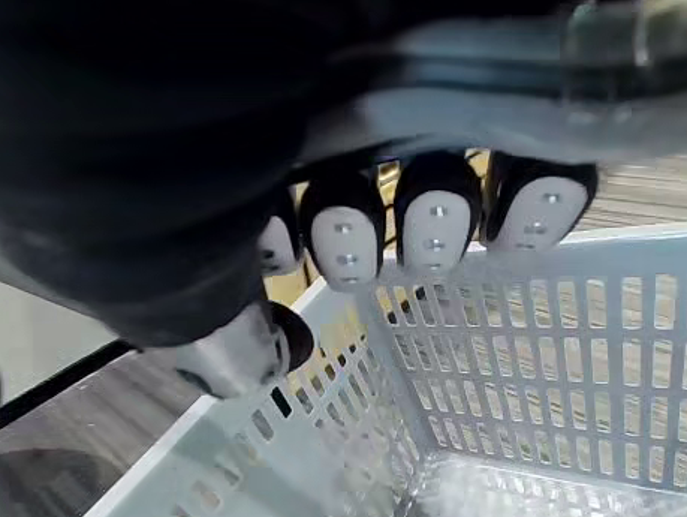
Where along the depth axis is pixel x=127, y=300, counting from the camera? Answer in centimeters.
~6.7 cm
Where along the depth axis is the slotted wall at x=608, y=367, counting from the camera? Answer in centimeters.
~26.2 cm
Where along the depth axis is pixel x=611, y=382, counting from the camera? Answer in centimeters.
~26.5 cm
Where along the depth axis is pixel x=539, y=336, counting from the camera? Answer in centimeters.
~27.5 cm
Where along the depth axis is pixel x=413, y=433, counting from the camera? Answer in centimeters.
~37.3 cm
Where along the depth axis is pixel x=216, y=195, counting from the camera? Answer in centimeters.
~6.3 cm
